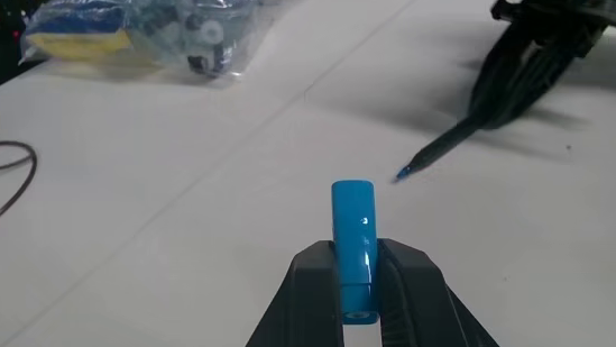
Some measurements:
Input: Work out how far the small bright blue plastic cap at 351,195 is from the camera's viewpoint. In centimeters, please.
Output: 10.0 cm
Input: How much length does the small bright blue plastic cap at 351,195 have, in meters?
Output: 0.032 m
